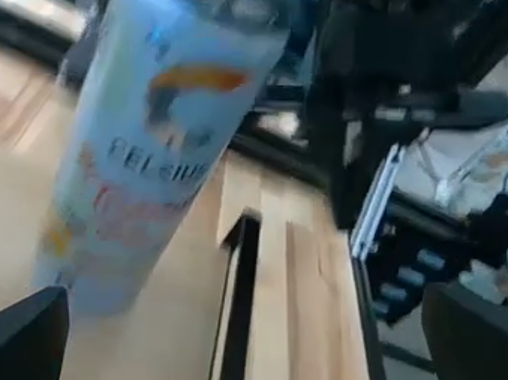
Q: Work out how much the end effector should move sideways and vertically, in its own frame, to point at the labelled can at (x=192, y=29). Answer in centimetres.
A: Left by 1.2 centimetres / up by 6.2 centimetres.
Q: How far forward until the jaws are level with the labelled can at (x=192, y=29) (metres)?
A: 0.060 metres.
